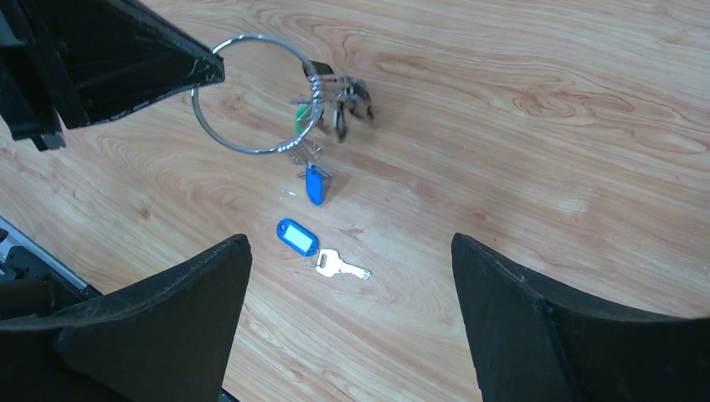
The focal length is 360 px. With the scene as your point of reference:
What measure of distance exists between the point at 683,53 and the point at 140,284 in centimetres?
35.8

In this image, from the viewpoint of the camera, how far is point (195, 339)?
9.7cm

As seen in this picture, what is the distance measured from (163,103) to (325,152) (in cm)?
22.6

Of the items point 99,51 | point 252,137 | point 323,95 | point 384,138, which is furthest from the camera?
point 252,137

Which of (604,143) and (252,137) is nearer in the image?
(604,143)

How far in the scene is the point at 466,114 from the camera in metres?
0.304

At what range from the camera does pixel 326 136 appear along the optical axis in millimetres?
348

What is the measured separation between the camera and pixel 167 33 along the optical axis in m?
0.182

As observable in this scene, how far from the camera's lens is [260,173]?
371 mm

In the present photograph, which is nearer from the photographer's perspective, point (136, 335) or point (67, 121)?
point (136, 335)

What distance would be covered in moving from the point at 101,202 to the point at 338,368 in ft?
1.185

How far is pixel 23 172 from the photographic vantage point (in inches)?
20.07

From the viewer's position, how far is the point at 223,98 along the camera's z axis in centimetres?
39.6

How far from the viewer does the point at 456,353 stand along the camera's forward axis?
0.952 feet

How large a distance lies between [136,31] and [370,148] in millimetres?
204

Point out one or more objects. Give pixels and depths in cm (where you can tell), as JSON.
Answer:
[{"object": "loose key", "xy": [342, 265], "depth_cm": 33.0}, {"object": "blue tag", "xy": [316, 184], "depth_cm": 32.8}, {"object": "keys", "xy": [336, 105], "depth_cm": 26.4}, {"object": "keyring", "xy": [247, 153]}]

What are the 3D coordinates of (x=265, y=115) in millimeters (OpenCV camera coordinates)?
(-89, -87, 375)

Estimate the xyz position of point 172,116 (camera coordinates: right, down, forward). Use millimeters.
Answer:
(-210, -97, 420)
